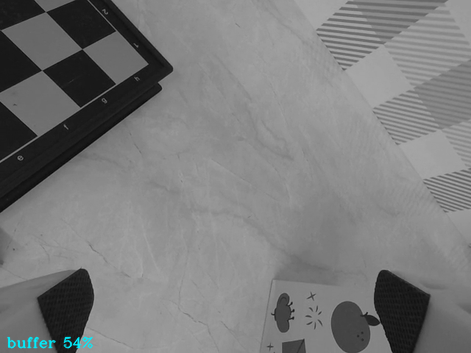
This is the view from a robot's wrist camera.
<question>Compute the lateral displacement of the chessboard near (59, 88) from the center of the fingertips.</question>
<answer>left: 139 mm</answer>
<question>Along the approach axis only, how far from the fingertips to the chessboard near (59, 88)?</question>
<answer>around 172 mm</answer>
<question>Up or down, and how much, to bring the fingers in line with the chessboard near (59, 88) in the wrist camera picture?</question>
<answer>up: 35 mm</answer>
